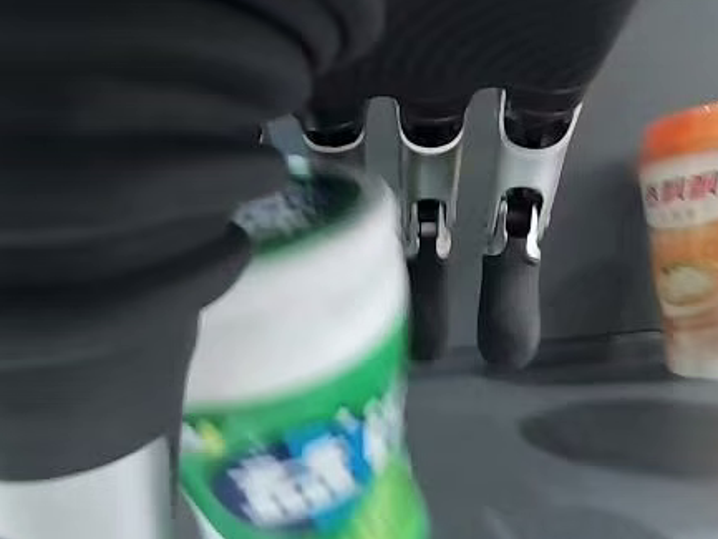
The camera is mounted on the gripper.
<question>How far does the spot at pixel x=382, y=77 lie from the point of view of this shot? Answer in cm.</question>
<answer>Approx. 8.7 cm</answer>
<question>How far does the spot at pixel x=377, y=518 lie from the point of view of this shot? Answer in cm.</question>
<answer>Approx. 10.9 cm</answer>
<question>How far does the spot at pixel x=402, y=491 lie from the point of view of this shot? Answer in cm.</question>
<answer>Approx. 11.5 cm</answer>
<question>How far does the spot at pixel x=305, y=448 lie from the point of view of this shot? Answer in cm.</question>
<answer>Approx. 9.4 cm</answer>
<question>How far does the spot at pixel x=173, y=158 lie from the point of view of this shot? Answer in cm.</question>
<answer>Approx. 5.3 cm</answer>
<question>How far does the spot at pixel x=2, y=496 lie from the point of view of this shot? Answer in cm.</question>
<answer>Approx. 6.3 cm</answer>
